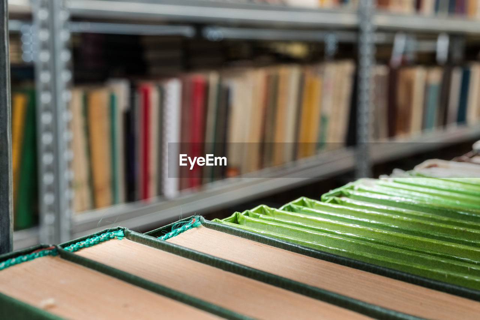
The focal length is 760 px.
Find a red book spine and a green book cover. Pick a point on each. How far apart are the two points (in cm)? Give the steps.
Red book spine: at (145, 140), depth ≈ 138.3 cm
Green book cover: at (27, 170), depth ≈ 125.9 cm
Offset in the image plane ≈ 18.6 cm
Depth offset = 138.3 - 125.9 = 12.4 cm
Distance = √(offset in the image plane² + depth offset²) = √(18.6² + 12.4²) = 22.4 cm
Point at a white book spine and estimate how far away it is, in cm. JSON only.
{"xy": [171, 137], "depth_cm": 141.7}
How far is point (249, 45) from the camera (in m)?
2.010
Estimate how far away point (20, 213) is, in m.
1.261
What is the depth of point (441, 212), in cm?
85.1
